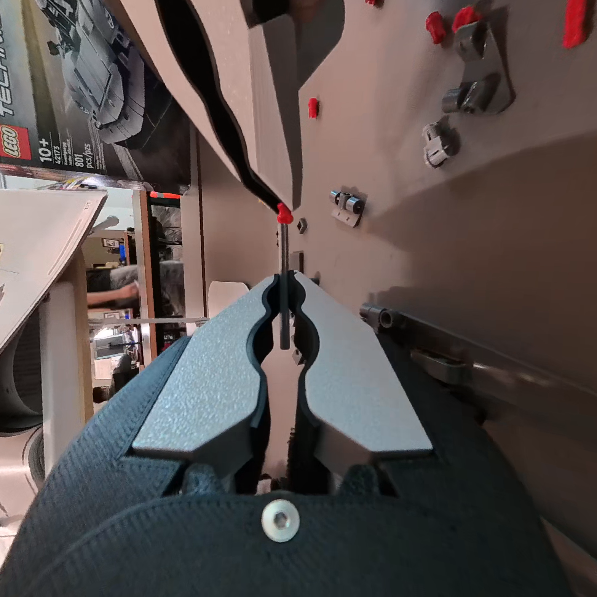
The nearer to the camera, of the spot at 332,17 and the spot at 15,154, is the spot at 332,17.
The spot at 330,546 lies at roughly 45 millimetres from the camera.
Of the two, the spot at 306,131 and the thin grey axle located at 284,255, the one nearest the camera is the thin grey axle located at 284,255.
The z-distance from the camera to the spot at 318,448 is 70 millimetres.
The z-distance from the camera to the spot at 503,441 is 113 millimetres.
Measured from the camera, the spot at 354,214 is 172 millimetres away.
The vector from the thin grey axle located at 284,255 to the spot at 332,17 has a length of 86 millimetres.
